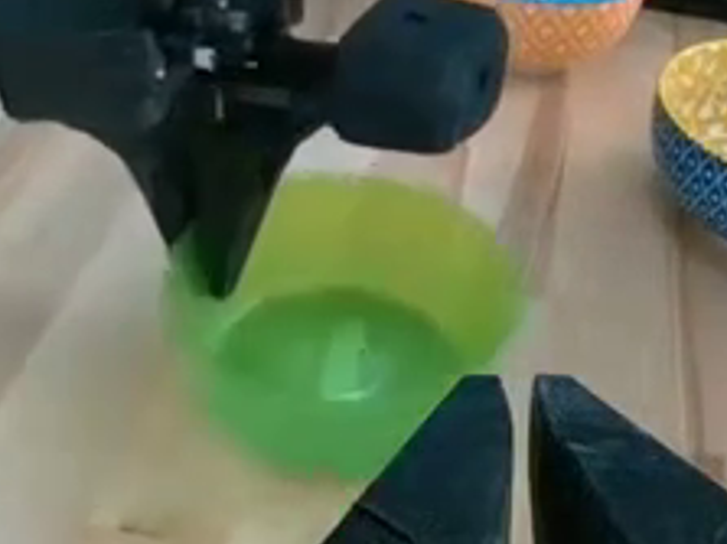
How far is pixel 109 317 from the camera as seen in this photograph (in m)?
0.39

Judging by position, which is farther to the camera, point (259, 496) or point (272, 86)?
point (259, 496)

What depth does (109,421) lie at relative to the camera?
357 mm

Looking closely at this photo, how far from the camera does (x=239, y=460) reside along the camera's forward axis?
347 millimetres

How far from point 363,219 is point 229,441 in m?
0.09

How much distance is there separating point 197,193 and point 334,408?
0.08 metres

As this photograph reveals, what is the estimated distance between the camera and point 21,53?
0.27 m

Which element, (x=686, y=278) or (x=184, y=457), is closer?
(x=184, y=457)

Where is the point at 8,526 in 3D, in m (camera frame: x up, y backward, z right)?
(-0.075, -0.324, -0.105)

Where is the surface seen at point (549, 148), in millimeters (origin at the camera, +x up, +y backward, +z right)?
(59, -503, 89)

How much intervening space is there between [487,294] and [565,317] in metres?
0.06

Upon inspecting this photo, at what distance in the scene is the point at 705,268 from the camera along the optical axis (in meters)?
0.44

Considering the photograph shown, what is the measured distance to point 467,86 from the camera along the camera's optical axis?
299 mm

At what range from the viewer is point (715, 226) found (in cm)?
42.9

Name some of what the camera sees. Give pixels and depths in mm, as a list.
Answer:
- green bowl (350, 337): 381 mm

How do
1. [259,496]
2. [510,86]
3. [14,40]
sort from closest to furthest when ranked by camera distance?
[14,40] < [259,496] < [510,86]

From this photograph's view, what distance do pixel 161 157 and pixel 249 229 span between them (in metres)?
0.04

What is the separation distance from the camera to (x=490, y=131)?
1.671ft
